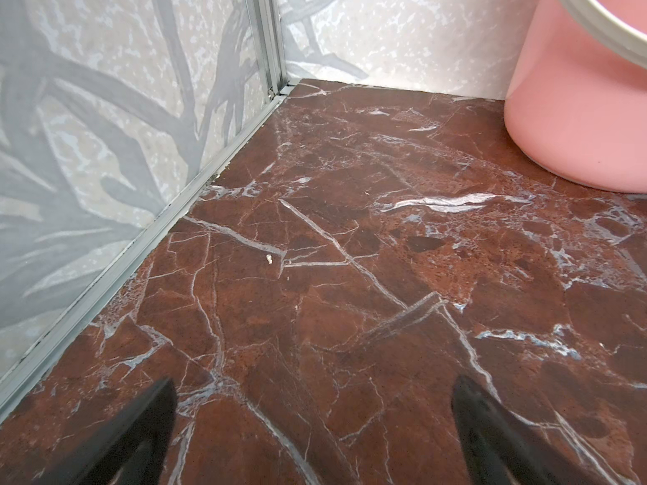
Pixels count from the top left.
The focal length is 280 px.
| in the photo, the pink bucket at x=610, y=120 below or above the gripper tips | Above. |
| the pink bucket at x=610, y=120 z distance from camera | 19.7 cm. |
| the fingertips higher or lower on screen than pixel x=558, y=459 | Higher. |
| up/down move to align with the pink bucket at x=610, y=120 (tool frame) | 6.5 cm up. |
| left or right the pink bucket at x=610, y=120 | Right. |
